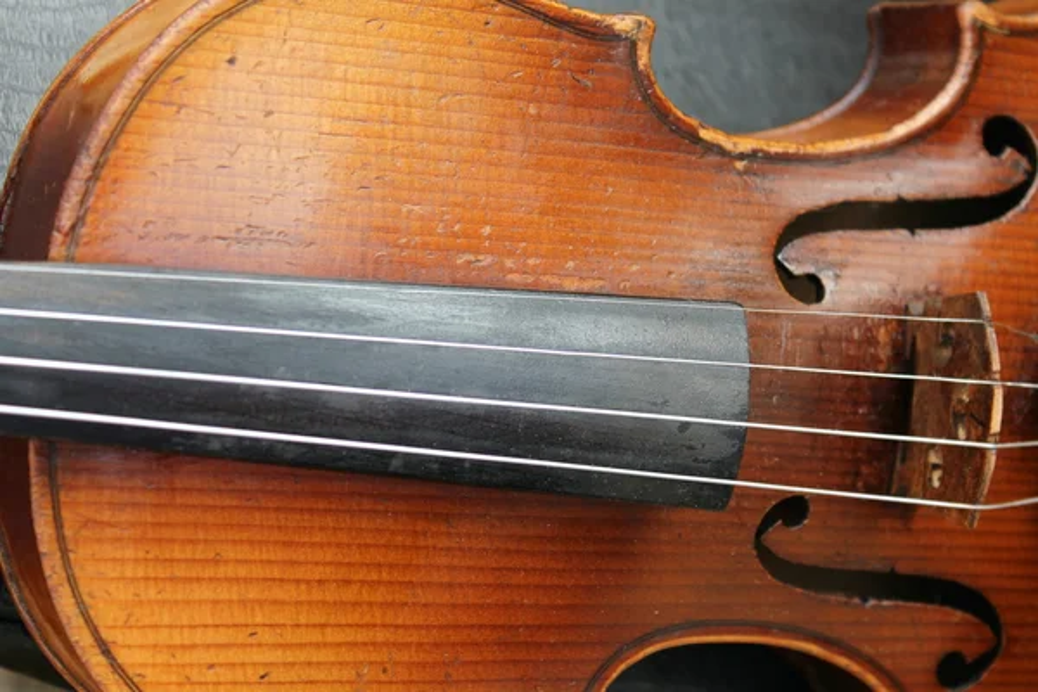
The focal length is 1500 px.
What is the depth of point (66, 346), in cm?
23.4
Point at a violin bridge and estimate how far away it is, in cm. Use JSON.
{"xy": [952, 403], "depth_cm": 27.6}
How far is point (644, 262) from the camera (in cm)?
27.2
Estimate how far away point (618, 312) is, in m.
0.26
